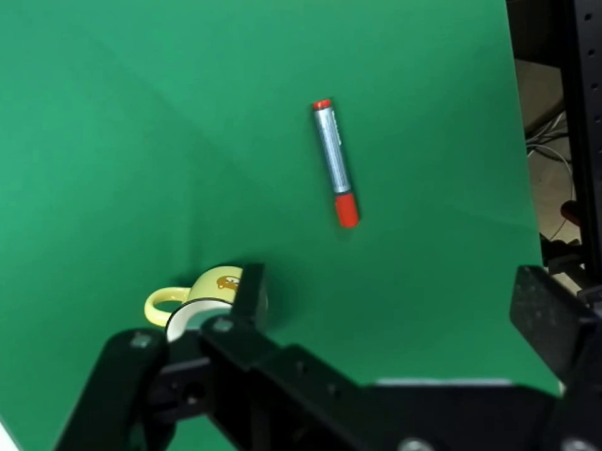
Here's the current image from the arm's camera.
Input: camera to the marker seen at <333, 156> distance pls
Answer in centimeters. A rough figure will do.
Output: About 44 cm
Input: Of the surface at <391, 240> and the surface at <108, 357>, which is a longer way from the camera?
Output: The surface at <391, 240>
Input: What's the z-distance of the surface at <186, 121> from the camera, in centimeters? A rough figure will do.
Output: About 45 cm
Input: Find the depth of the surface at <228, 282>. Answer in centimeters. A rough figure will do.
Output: About 46 cm
